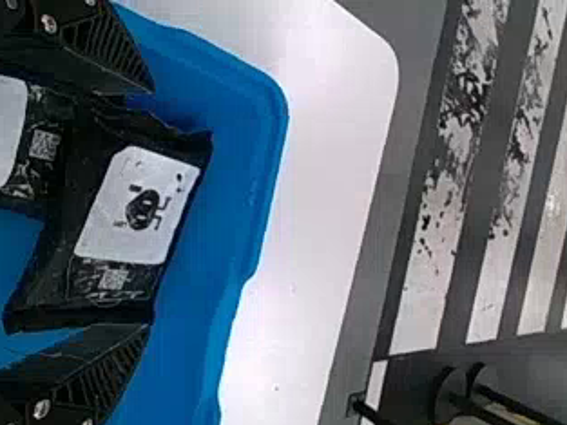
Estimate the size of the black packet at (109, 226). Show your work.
True size ≈ 12.9 cm
Edge pixels: (74, 325), (149, 114)
Apparent size = √((149 − 74)² + (325 − 114)²) = 224 px
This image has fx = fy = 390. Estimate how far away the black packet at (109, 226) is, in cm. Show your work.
Distance = focal length × true size / apparent size = 390 × 12.9 / 224 = 22.5 cm
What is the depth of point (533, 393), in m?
3.136
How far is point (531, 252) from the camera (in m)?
2.684
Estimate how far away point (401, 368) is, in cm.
188.1
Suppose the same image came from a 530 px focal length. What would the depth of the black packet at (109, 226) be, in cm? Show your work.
Distance = focal length × true size / apparent size = 530 × 12.9 / 224 = 30.5 cm
